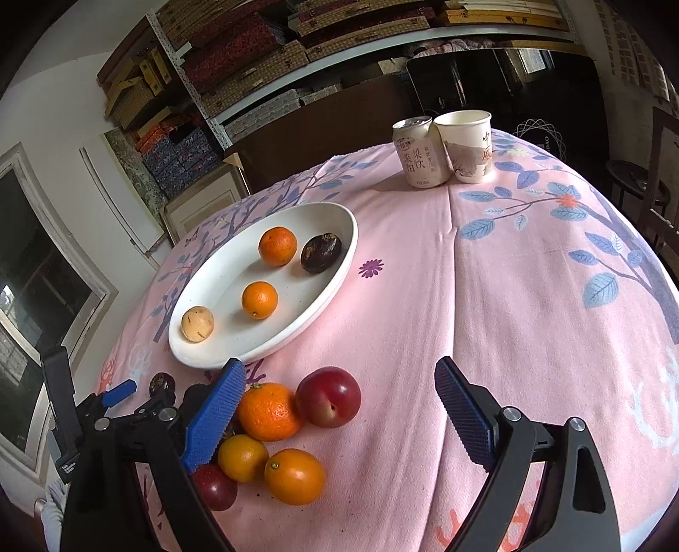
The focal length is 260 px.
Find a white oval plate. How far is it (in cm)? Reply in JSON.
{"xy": [237, 265], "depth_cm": 35.9}
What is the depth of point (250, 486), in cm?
14.3
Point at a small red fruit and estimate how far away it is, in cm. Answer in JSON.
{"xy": [329, 395], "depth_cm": 14.4}
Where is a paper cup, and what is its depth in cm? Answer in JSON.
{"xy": [465, 131], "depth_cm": 22.6}
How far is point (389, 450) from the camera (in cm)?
13.3
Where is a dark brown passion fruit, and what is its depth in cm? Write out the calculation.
Position in the image: (321, 250)
Edge pixels: (303, 268), (337, 236)
Span in pixels = sqrt((337 - 303)**2 + (268 - 236)**2) = 47 px
Physical span ~ 4.7 cm
Distance = focal length * physical span / span in pixels = 260 * 4.7 / 47 = 26.0 cm
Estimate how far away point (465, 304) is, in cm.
17.9
